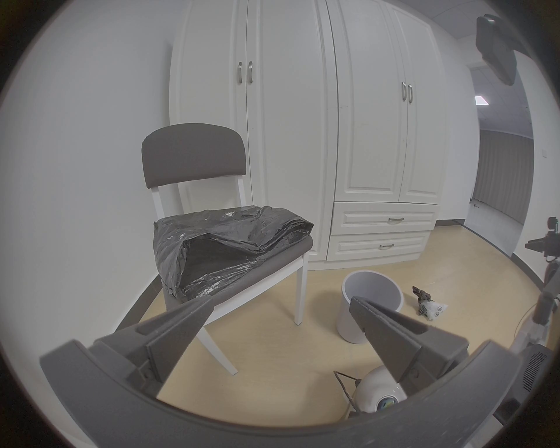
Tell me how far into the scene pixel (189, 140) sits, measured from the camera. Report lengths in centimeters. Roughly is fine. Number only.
43
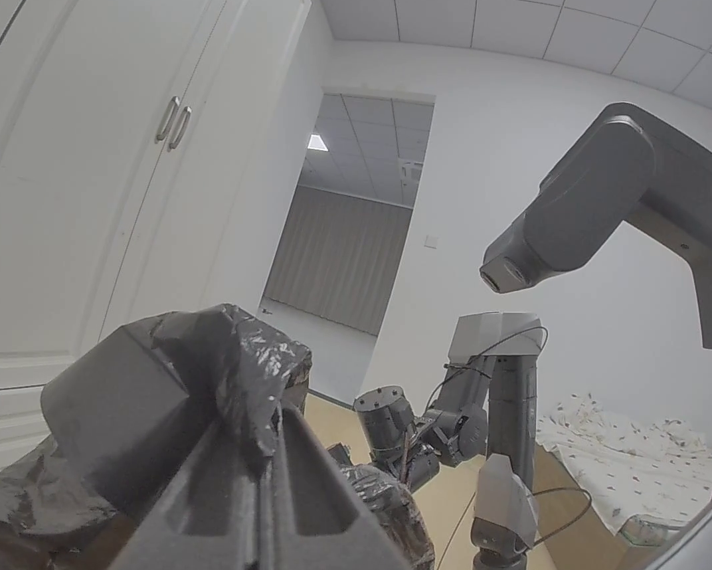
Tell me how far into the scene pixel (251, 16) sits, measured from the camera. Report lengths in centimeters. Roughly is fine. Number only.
73
